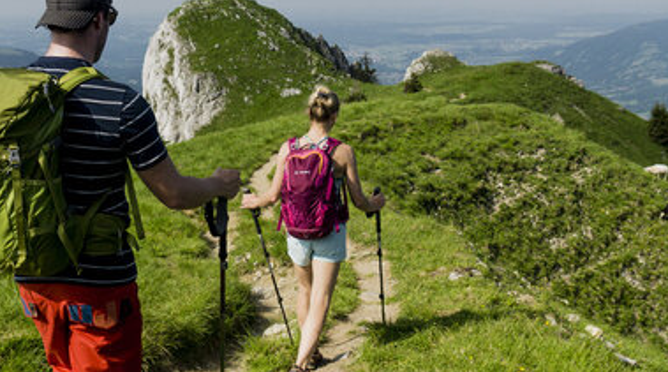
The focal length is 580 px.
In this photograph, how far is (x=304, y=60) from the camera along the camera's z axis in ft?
208

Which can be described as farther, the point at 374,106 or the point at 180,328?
the point at 374,106

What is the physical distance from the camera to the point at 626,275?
2057cm

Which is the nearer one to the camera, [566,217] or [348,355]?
[348,355]

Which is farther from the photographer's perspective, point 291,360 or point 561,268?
point 561,268

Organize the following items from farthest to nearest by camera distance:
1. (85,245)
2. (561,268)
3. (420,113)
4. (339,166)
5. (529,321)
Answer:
(420,113) > (561,268) > (529,321) > (339,166) > (85,245)

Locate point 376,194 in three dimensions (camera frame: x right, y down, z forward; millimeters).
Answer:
(500, 123, 7665)

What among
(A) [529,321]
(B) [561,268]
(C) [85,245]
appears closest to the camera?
(C) [85,245]

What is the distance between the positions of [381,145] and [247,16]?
53.2 m

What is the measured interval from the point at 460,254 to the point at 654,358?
405 cm

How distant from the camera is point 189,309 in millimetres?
8162

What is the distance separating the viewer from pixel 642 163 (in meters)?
48.6

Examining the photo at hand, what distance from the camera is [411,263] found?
39.1ft

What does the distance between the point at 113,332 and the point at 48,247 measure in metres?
0.71

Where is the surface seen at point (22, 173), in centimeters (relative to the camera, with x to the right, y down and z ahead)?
(-176, -8, 301)

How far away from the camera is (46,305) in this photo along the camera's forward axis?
3.42 m

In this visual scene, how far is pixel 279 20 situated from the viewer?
7323 centimetres

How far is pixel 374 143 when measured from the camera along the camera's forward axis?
77.4ft

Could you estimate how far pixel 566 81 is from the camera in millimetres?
55973

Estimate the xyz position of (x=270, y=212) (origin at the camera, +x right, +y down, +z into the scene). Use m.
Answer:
(-1.80, 0.74, 15.92)

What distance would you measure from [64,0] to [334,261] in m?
4.45

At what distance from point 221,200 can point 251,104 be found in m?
54.7

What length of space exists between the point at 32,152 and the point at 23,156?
53 mm
